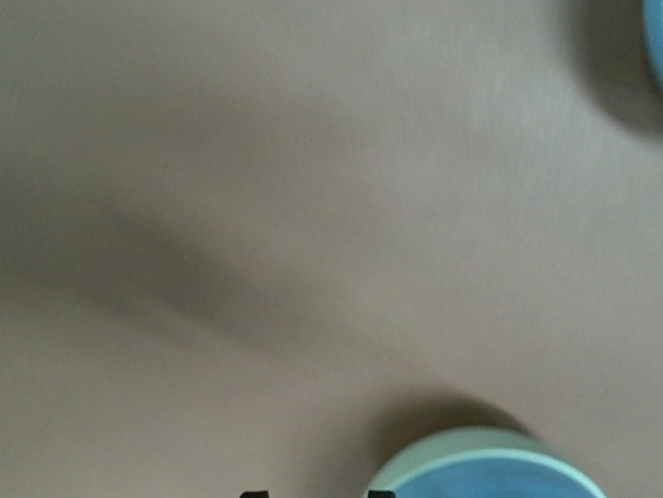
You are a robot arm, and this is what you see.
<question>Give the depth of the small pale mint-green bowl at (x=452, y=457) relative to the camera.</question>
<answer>roughly 255 millimetres</answer>
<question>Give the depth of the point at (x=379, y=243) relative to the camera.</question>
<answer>roughly 278 millimetres</answer>
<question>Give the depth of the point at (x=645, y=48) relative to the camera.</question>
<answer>roughly 253 millimetres</answer>
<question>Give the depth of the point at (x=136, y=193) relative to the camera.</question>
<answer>roughly 273 millimetres</answer>
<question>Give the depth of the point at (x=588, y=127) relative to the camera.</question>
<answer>roughly 263 millimetres</answer>
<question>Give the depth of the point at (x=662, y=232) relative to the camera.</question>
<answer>roughly 276 millimetres</answer>
